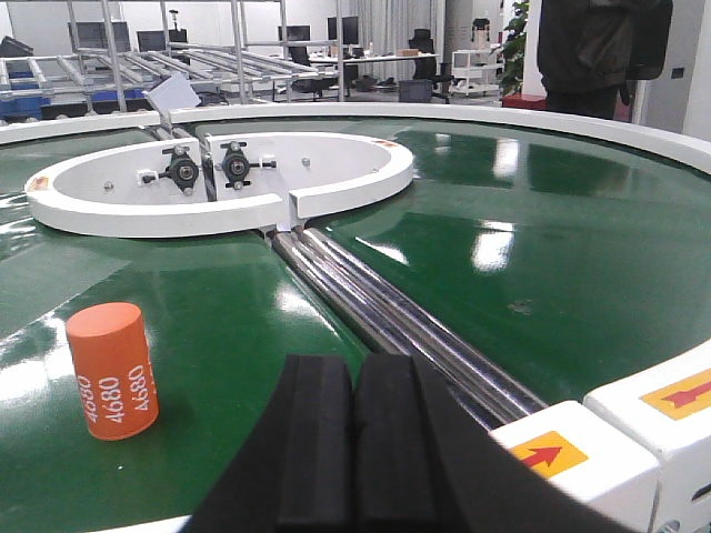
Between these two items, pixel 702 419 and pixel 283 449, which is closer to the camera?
pixel 283 449

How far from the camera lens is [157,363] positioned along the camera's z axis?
0.435 metres

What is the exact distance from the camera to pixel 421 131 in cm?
137.9

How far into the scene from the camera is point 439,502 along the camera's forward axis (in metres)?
0.076

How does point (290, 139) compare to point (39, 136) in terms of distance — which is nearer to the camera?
point (290, 139)

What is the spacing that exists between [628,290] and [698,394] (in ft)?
0.779

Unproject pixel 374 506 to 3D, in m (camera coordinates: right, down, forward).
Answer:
(0.003, 0.035, 0.076)

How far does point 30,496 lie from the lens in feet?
1.019

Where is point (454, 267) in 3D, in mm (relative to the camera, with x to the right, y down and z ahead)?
(108, 20, 593)

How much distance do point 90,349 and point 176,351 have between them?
12.6 centimetres

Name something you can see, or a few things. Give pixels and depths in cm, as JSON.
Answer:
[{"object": "orange capacitor", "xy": [112, 370], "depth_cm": 33.5}]

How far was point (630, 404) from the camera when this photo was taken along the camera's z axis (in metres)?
0.301

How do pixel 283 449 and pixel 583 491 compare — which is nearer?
pixel 283 449

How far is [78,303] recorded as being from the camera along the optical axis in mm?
539

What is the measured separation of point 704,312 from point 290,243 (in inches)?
17.06

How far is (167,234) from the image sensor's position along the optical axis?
2.258ft

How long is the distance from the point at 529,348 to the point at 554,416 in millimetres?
151

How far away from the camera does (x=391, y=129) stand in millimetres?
1430
